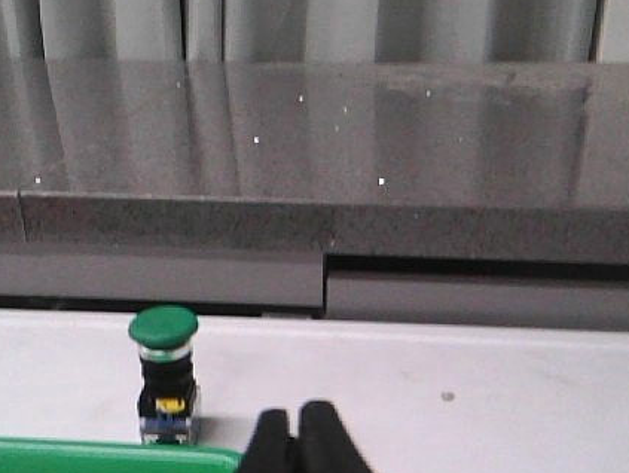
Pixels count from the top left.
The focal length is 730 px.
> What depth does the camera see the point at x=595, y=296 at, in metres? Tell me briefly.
Seen from the camera, the point at x=595, y=296 lies at a depth of 0.543 metres.
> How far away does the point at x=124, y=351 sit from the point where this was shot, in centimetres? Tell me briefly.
Measured from the camera, the point at x=124, y=351 is 51.6 centimetres away.
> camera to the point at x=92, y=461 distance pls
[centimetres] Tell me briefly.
The camera is separated from the point at x=92, y=461 by 37.2 centimetres.
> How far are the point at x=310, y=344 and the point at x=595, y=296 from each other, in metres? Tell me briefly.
The distance from the point at x=310, y=344 to the point at x=595, y=296 is 0.211 metres.
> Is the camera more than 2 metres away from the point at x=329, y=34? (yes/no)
no
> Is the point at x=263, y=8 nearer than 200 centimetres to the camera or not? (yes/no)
yes
